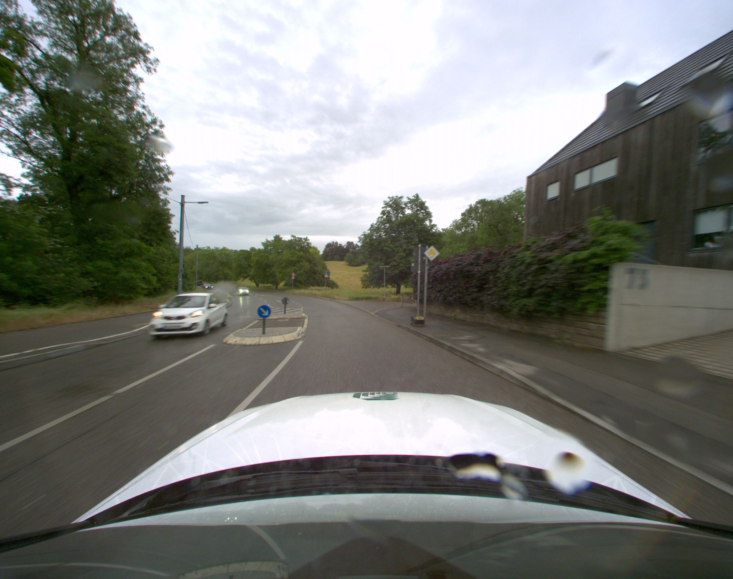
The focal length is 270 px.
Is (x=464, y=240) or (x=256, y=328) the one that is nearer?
(x=256, y=328)

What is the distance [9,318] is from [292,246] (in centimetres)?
5801

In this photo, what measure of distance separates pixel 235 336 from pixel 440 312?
9.47 m

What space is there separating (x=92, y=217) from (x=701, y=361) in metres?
31.0

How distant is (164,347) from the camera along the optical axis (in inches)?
298

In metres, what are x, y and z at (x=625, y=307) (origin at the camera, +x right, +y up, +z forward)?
(5.25, -0.40, 5.68)

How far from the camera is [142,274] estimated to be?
20809 mm

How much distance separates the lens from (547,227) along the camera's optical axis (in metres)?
14.6

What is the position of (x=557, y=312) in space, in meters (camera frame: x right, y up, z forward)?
(4.61, -0.61, 6.81)

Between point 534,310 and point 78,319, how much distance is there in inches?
667

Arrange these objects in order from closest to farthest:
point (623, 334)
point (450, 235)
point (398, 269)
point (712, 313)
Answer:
point (623, 334) → point (712, 313) → point (398, 269) → point (450, 235)

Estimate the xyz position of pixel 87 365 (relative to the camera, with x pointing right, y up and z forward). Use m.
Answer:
(-6.06, -1.63, 5.85)

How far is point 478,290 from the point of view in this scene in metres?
11.6

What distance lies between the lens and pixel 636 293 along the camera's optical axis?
18.8ft

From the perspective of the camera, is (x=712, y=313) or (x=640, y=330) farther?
(x=712, y=313)

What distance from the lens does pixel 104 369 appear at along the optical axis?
5378mm

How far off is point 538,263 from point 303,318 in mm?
10473

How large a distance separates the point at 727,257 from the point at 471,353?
9171 millimetres

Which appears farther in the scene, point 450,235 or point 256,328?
point 450,235

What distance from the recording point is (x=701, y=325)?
6.11 metres

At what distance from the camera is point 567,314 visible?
22.2 feet

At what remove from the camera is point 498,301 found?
8.75 metres

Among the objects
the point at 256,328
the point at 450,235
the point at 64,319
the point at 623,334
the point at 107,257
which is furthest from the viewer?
the point at 450,235
